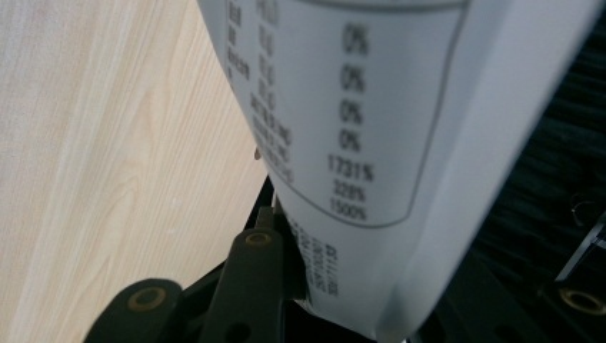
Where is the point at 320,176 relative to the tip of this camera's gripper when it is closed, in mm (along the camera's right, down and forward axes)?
(-6, -7, -56)

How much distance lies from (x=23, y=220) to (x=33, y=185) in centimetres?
2.4

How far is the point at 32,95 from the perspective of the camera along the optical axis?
0.162 meters

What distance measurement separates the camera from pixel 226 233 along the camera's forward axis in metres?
0.536

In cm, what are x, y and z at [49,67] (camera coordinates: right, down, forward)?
(-13.4, -5.6, 16.4)

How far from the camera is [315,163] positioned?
0.055 meters

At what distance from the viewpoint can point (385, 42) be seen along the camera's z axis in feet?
0.131

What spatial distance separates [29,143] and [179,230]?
217mm

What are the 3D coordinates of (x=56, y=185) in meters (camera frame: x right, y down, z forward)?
(-0.159, 0.008, 0.199)

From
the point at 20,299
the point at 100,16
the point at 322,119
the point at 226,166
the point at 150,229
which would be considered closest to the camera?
the point at 322,119

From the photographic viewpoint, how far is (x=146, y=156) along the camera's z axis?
26.2 cm

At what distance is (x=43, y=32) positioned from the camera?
154mm

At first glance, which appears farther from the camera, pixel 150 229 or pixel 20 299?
pixel 150 229

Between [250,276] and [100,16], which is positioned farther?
[100,16]

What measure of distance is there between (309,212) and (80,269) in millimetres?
272

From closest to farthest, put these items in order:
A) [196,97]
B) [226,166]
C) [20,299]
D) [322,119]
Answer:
[322,119] → [20,299] → [196,97] → [226,166]

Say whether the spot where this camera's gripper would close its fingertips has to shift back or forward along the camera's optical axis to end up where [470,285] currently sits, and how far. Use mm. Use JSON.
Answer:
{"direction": "back", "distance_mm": 49}

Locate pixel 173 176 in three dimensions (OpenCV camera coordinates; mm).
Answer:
(-128, 4, 310)

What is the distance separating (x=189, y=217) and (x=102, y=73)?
22.2cm

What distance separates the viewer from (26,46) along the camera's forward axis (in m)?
0.151

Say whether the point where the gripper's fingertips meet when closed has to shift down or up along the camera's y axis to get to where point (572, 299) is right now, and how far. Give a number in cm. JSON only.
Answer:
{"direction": "down", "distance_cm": 1.8}

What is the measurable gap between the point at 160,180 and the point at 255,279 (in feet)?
0.864

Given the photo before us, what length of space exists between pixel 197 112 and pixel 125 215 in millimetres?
114

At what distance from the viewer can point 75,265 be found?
245mm

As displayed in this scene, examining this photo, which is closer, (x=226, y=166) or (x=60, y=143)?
(x=60, y=143)

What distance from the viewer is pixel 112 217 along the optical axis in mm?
258

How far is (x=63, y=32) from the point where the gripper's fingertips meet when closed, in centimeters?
16.5
